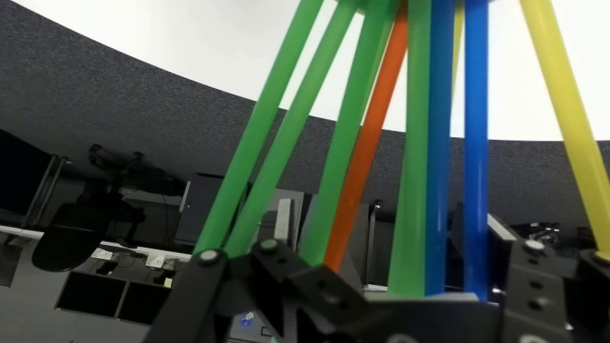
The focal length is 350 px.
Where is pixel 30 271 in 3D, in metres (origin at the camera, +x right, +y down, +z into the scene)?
(-2.777, 1.013, 3.533)

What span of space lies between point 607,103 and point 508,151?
71.72 inches

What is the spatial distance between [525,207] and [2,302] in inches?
190.57

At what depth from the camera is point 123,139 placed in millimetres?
2641

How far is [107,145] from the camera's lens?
2811 mm

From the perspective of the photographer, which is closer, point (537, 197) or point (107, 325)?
point (537, 197)

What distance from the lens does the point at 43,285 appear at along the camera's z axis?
3.495 metres

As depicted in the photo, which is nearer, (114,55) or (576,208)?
(114,55)

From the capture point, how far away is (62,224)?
257.6 cm

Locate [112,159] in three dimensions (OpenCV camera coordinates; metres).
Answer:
(-1.702, -0.109, 3.093)

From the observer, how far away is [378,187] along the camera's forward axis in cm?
275.6

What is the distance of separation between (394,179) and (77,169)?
10.423 ft

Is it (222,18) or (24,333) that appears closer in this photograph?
(222,18)

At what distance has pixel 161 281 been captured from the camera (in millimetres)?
3435

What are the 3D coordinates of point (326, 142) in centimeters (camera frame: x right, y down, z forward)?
(13.6, -18.1, 216.6)

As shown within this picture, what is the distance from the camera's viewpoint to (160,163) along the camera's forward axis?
3.018m

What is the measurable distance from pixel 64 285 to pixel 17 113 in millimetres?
1789

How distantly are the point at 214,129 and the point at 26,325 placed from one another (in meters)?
2.988

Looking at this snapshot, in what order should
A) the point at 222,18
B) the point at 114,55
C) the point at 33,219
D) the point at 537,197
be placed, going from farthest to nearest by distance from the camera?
the point at 33,219 → the point at 537,197 → the point at 114,55 → the point at 222,18

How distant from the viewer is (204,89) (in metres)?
1.816

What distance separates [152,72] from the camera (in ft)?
5.695

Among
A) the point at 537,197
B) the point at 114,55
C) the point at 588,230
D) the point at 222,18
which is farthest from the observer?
the point at 588,230

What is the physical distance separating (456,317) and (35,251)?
10.258 feet
